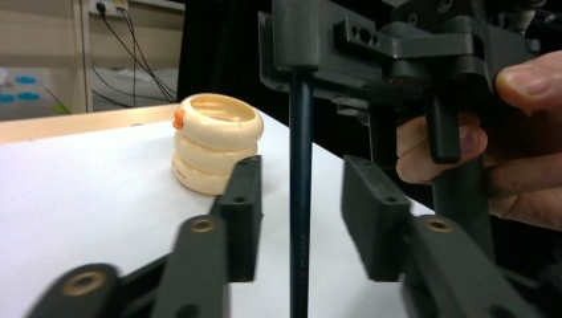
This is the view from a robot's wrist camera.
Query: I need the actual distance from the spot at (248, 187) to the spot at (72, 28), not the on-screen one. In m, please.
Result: 1.371 m.
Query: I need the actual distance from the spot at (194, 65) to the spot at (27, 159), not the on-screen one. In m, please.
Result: 0.888 m.
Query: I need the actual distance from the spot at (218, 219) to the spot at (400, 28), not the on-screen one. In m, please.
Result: 0.105 m.
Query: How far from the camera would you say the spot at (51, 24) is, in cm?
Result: 106.3 cm.
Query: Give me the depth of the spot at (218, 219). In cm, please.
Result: 7.4 cm.
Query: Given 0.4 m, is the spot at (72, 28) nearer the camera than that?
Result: Nope.
